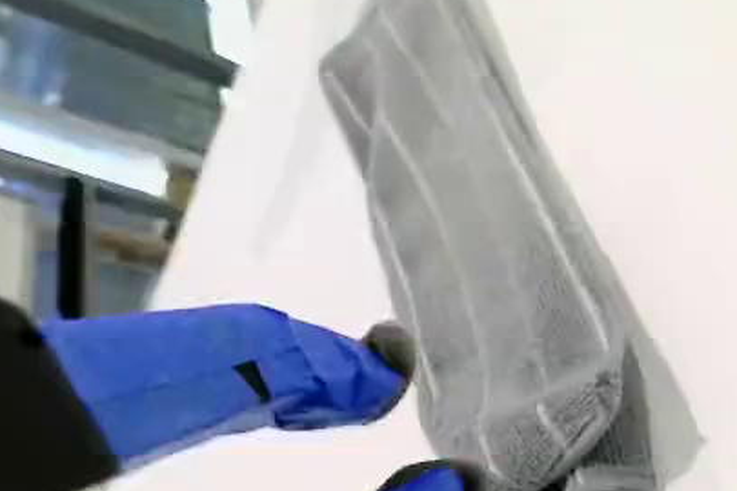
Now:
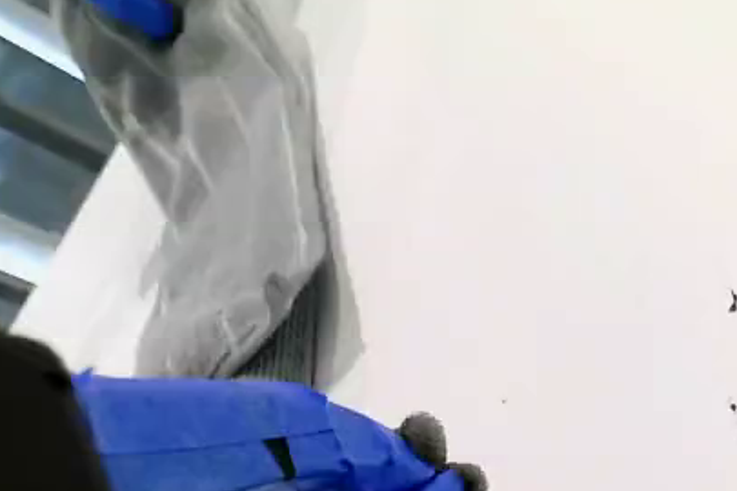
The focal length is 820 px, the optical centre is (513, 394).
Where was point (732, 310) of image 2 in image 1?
out of view
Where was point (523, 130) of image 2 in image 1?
out of view
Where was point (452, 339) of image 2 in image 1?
out of view
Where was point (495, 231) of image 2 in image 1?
out of view
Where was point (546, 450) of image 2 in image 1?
out of view
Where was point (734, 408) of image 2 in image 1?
out of view
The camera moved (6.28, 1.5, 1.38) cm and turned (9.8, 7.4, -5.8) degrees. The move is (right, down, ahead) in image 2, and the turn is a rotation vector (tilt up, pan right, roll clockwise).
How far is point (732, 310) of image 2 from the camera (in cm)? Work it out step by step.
Same point in image 1: out of view, so can't triangulate
Depth ≈ 14.9 cm
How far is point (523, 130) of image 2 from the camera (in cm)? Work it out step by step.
Same point in image 1: out of view, so can't triangulate
Depth ≈ 22.1 cm
